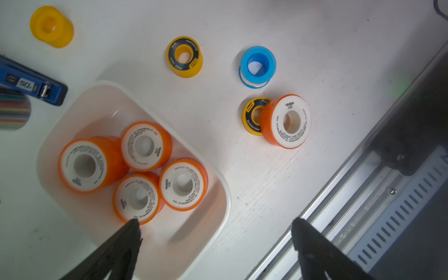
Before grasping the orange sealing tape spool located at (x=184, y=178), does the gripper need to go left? yes
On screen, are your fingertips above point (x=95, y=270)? yes
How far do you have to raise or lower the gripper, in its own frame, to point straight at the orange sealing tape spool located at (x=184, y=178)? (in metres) down 0.079 metres
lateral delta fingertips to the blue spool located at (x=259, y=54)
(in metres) right 0.057 metres
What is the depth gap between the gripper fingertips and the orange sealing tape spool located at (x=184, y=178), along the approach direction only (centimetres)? 13.5 centimetres
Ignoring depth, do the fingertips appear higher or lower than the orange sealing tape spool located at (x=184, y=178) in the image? lower
